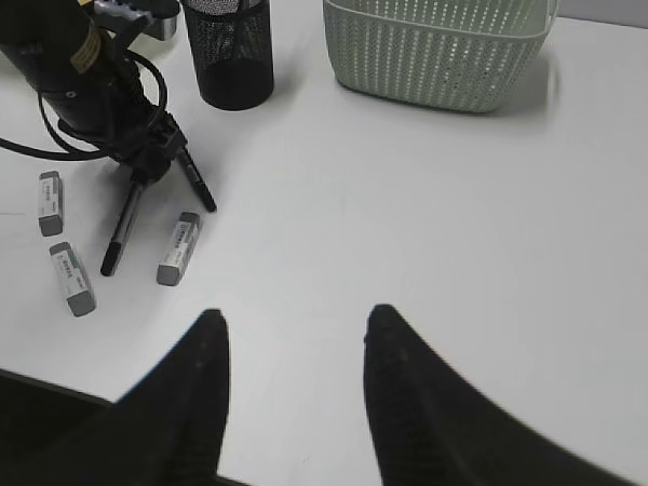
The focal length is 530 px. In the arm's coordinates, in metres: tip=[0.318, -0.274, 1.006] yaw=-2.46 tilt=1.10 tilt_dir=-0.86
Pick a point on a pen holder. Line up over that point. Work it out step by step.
Pen holder: pixel (229, 55)
Where the gripper would land: below the image
Gap right in the image ≈ -0.064 m
Gap up in the image ≈ 0.364 m
Image right, in the arm's axes = (cos(yaw), sin(yaw)) = (cos(-2.46), sin(-2.46)) = (-0.777, -0.630)
Image up, in the arm's axes = (-sin(yaw), cos(yaw)) = (0.630, -0.777)
Move = gap right × image right + gap up × image up = -0.064 × (-0.777, -0.630) + 0.364 × (0.630, -0.777) = (0.279, -0.243) m
Target = tip + move = (0.318, -0.274) + (0.279, -0.243) = (0.597, -0.517) m
Distance to move = √(0.279² + (-0.243)²) = 0.370 m
Lined up before moving (within 0.02 m)? 0.370 ≥ 0.02, so no
